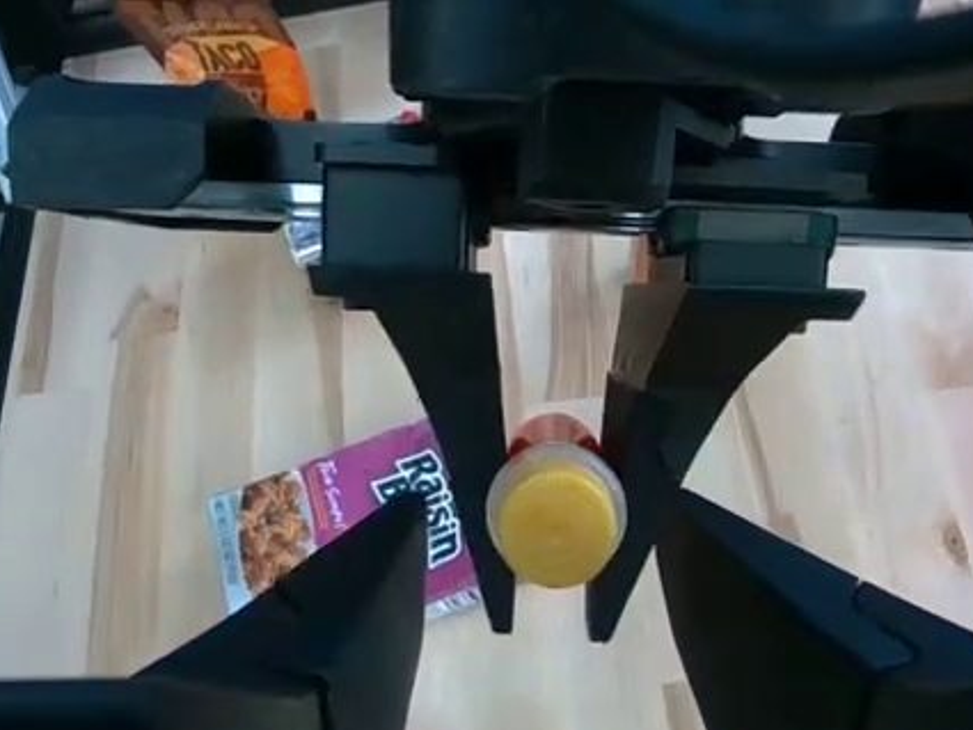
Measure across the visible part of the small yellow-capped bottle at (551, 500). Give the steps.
Real span ≈ 1.9 cm
Edges: (496, 474), (620, 533)
Span in pixels = √((620 - 496)² + (533 - 474)²) = 137 px
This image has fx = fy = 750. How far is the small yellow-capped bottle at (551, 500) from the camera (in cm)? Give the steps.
Distance = focal length · real span / span in pixels = 750 · 1.9 / 137 = 10.4 cm
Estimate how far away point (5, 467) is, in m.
0.378
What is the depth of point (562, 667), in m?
0.309
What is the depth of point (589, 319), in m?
0.366
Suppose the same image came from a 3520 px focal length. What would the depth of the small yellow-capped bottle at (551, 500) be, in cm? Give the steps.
Distance = focal length · real span / span in pixels = 3520 · 1.9 / 137 = 48.8 cm
